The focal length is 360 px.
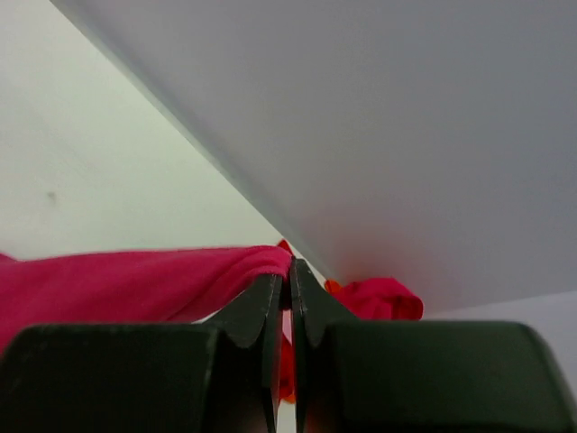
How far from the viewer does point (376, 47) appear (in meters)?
0.473

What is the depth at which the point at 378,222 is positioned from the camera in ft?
2.187

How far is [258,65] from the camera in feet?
1.840

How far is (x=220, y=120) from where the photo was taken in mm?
666

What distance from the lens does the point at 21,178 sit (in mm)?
490

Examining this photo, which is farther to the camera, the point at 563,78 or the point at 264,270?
the point at 563,78

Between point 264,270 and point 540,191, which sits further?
point 540,191

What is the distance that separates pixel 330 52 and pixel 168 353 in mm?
532

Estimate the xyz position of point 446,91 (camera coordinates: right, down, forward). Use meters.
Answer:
(0.216, -0.165, 0.471)

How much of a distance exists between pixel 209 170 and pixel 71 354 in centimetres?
68.8

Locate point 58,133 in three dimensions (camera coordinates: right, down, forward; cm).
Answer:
(-35.1, -12.6, 54.2)

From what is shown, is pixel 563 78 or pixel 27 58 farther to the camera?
pixel 27 58

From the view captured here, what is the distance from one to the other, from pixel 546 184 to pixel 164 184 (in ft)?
1.960

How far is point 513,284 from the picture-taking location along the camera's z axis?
0.631 metres

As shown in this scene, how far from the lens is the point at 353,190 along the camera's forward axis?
2.110 ft

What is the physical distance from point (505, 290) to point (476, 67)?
0.418 m

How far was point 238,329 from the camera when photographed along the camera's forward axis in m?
0.075
